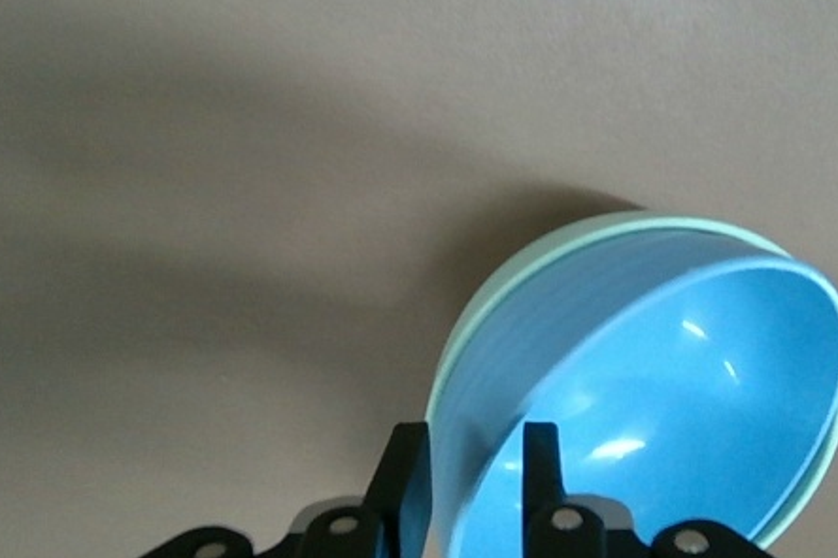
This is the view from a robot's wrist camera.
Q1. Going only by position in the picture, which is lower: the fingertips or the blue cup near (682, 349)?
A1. In the picture, the fingertips appear lower than the blue cup near (682, 349).

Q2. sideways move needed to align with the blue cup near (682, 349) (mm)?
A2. For the blue cup near (682, 349): 63 millimetres to the right.

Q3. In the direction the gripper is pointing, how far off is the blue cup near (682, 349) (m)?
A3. Around 0.081 metres forward.

